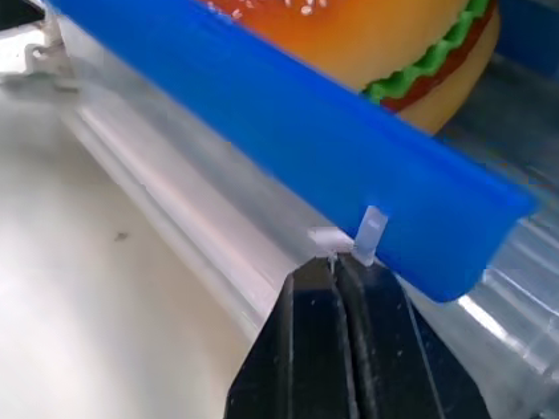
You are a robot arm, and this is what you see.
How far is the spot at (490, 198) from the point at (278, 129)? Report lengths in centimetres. 4.3
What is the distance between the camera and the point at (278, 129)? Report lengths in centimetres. 10.2
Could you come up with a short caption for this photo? A dark gripper reaches for the edge of a blue tray with a toy burger behind it.
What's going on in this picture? A black gripper is at the rim of a bright blue tray-like object, with a toy-looking burger behind the rim, clear plastic around it and a pale surface on the left.
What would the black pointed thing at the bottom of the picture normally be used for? It looks like a gripper, which is used for grasping and moving objects.
